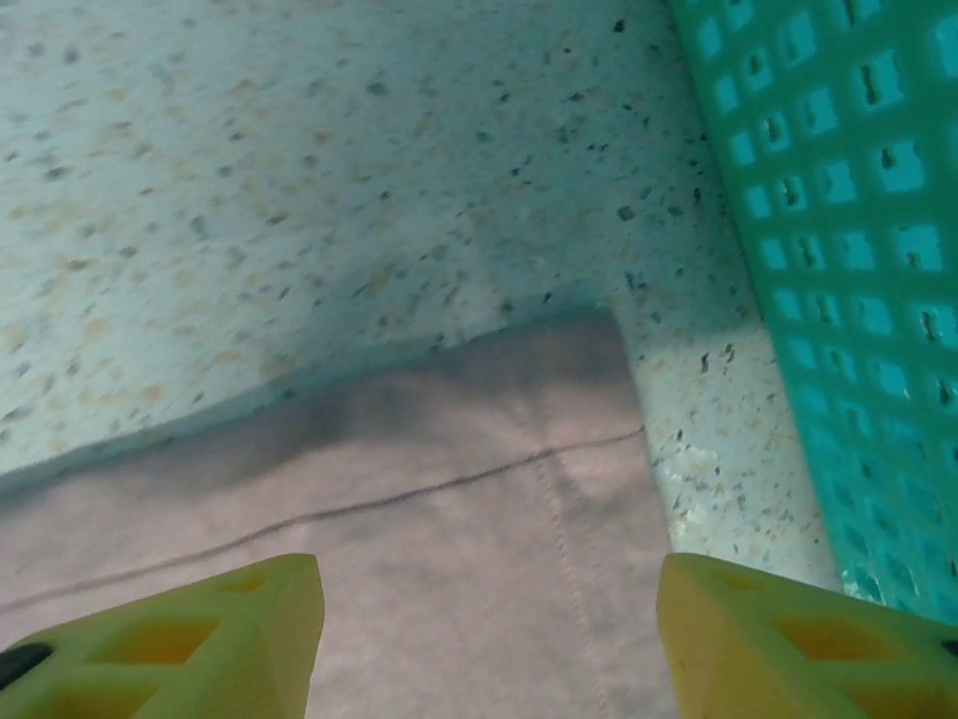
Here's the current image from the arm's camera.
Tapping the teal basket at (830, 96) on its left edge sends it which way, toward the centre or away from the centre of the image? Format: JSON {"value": "away from the centre"}
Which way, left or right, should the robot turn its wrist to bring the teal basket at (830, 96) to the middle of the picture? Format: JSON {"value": "right"}
